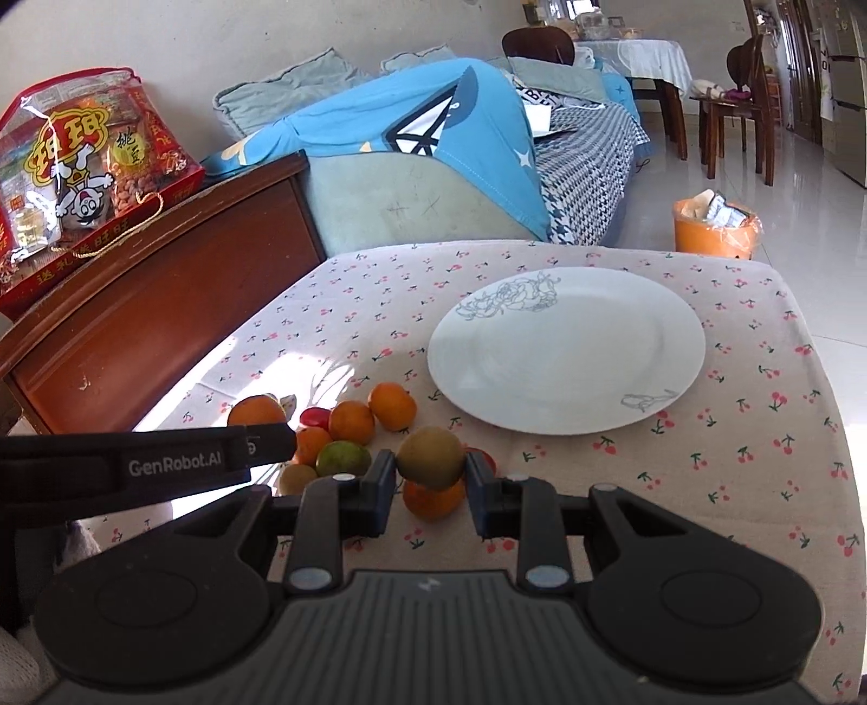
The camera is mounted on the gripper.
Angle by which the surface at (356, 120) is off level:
85°
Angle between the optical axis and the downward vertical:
55°
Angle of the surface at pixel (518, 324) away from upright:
90°
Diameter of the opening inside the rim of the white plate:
0.19 m
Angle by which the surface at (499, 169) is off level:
85°
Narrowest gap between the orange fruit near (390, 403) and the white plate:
0.02 m
